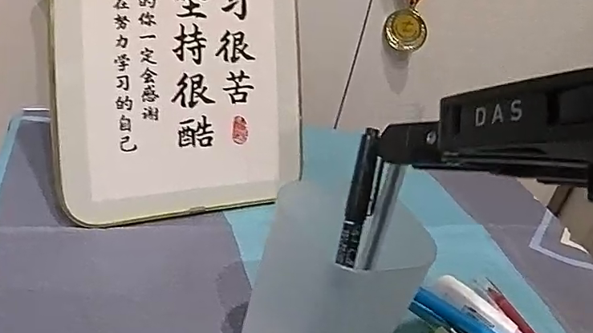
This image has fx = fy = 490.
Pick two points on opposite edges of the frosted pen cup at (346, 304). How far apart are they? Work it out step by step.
Physical size ≈ 7.1 cm
Edge pixels: (255, 279), (402, 320)
Size in the image = √((402 − 255)² + (320 − 279)²) = 153 px
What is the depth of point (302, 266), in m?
0.197
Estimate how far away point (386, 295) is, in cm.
19.6
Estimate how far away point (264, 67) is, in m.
0.359
